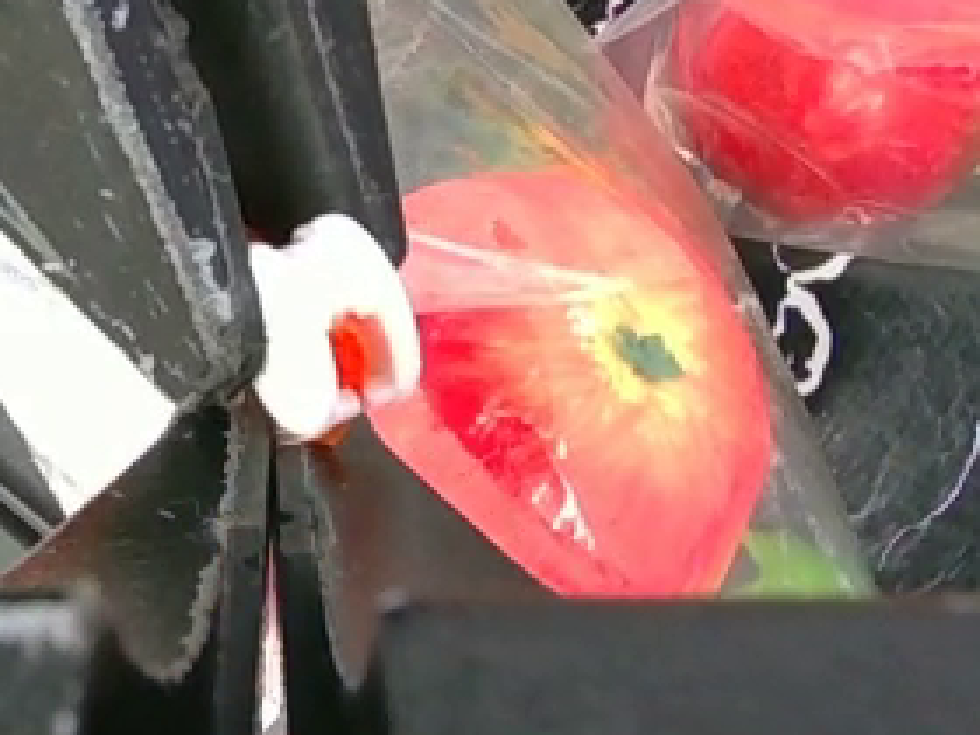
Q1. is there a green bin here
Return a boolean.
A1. false

Q2. depth of the red fruit @ <593, 372>
Roughly is fine. Write unknown for anything that's not in the picture.
A2. Around 19 cm.

